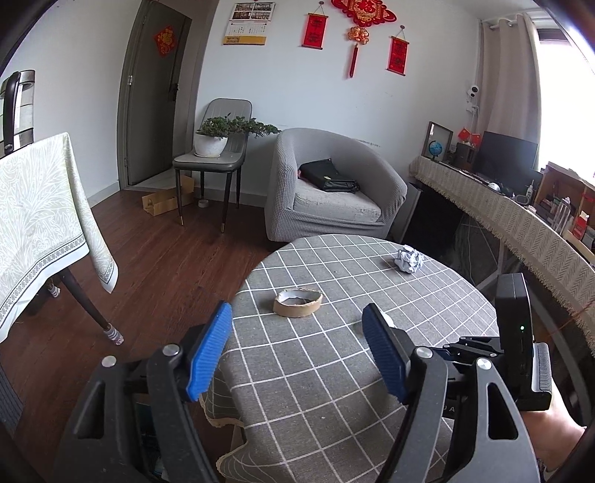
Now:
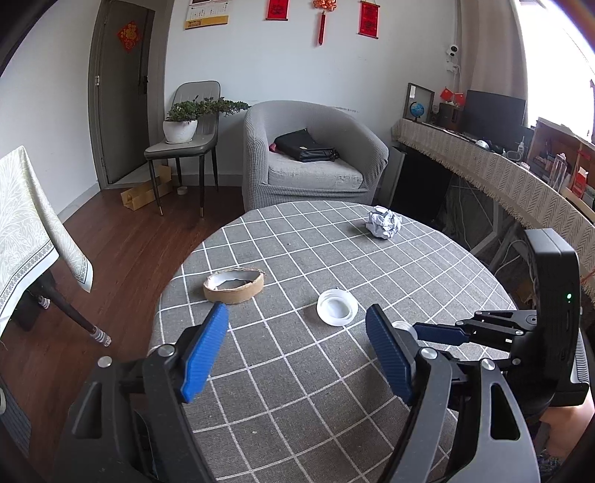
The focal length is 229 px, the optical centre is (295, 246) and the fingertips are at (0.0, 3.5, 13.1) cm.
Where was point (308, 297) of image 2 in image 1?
[355, 316]
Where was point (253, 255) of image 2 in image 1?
[307, 278]
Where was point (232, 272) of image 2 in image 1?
[295, 291]
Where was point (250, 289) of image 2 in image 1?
[313, 306]
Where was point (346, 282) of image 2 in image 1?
[382, 306]
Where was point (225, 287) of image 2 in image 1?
[290, 303]
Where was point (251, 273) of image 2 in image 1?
[312, 293]
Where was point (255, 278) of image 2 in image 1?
[317, 297]
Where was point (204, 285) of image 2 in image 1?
[276, 300]
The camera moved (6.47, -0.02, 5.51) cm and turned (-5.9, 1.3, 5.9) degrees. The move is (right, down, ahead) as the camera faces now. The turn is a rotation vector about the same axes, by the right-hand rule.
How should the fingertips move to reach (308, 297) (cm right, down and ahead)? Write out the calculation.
Match in image 1: (355, 316)
Lens distortion: too large to triangulate
Depth: about 23.2 cm
Right of the camera: about 1.4 cm
Down from the camera: about 5.3 cm
Offset = (right, down, depth) - fingertips = (1.4, 5.3, 23.2) - (0.0, 3.5, 13.1) = (1.4, 1.8, 10.1) cm
If I closed now, would that point be between the fingertips? no
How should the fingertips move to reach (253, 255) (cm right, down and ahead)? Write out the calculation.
Match in image 1: (307, 278)
Lens distortion: small
Without the rotation = (307, 278) rotated by (5.9, -1.3, -5.9) degrees = (304, 253)
Parallax in x = 304 - 253 = 51 px
Pixels from centre = 304 - 295 = 9 px
Depth = (focal length * move right - pixels from centre * move ahead) / parallax = (229 * 6.47 - 9 * 5.51) / 51 = (1481.63 - 49.59) / 51 = 1432.04 / 51 = 28.1 cm
Right of the camera: about -5.3 cm
Down from the camera: about 1.1 cm
Offset = (right, down, depth) - fingertips = (-5.3, 1.1, 28.1) - (0.0, 3.5, 13.1) = (-5.3, -2.4, 15.0) cm
If I closed now, would that point be between the fingertips? no
